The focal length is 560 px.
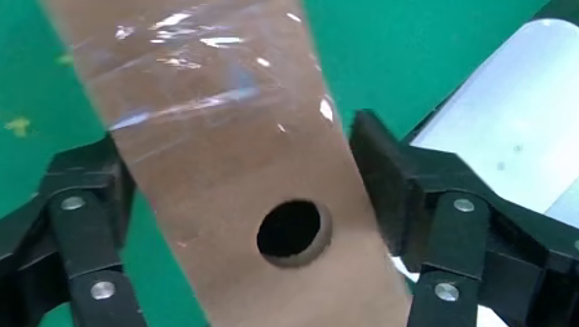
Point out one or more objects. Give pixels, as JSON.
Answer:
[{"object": "box", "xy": [203, 56]}]

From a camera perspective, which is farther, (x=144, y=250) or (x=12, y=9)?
(x=144, y=250)

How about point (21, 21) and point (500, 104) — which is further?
point (500, 104)

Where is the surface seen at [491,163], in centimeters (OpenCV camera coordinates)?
(28.4, -0.3, 85.0)

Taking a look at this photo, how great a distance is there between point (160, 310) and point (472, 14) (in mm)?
307

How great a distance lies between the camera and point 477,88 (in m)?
0.81

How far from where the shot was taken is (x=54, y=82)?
0.34m

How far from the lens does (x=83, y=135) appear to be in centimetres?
35.7

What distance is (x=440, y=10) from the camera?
1.252ft

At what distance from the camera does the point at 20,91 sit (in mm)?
334

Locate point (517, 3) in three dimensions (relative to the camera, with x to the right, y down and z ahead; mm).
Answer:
(152, -109, 394)

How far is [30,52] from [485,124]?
0.66m

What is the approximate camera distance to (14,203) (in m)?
0.36

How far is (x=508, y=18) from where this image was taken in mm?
397

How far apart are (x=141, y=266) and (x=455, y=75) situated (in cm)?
26.1

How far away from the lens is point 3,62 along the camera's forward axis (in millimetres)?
324

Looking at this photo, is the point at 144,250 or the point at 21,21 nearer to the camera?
the point at 21,21

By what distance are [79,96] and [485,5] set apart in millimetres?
275
